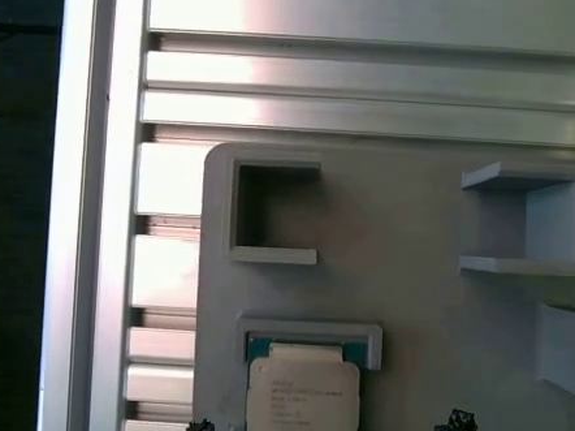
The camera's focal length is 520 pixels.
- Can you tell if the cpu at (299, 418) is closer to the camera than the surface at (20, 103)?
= yes
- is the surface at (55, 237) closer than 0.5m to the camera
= yes
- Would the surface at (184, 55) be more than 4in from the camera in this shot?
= yes
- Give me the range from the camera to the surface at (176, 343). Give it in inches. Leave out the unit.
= 8.6
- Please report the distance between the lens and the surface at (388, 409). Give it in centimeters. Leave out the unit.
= 20.9
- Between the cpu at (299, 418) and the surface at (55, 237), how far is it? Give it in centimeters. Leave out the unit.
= 12.7
